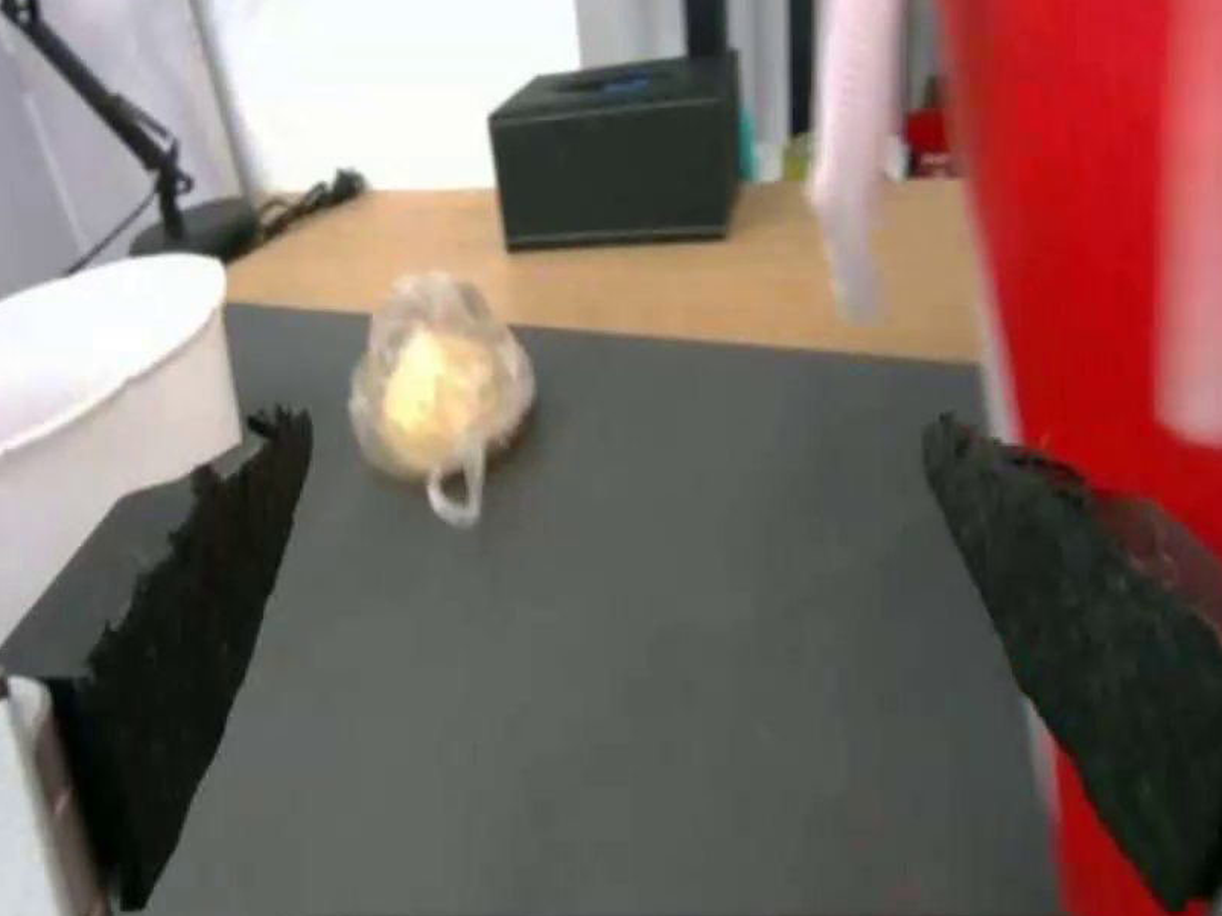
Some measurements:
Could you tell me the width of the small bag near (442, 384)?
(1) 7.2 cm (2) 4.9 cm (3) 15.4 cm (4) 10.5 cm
4

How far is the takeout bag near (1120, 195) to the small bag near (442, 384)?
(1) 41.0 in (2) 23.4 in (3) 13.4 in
3

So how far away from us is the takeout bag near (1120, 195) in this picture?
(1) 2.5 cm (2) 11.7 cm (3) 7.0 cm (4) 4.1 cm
2

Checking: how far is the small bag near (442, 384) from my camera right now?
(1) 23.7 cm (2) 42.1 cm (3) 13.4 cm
2

